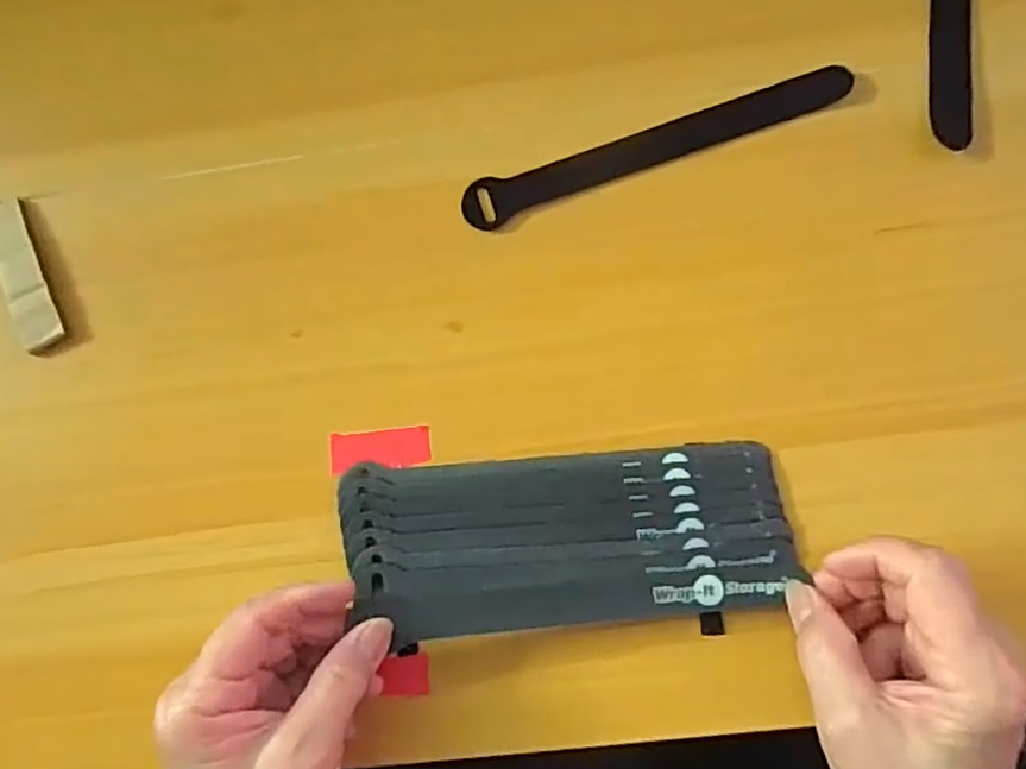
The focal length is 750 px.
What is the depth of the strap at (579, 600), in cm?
33.2
